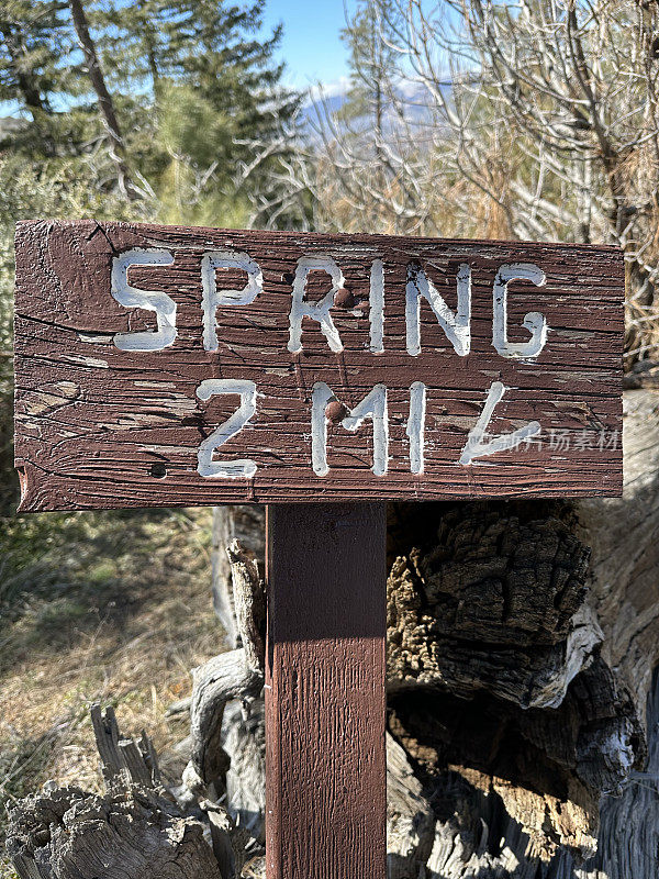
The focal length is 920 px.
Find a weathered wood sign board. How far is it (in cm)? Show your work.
Location: (310, 366)
Opposite edges: (15, 362), (617, 370)
Size in pixels = √((617 − 15)² + (370 − 362)²) = 602 px
Physical size ≈ 45.0 cm
Depth = focal length × physical size ÷ size in pixels = 920 × 45.0 ÷ 602 = 68.8 cm
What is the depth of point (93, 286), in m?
0.672
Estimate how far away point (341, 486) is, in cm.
69.4
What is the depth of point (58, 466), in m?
0.669
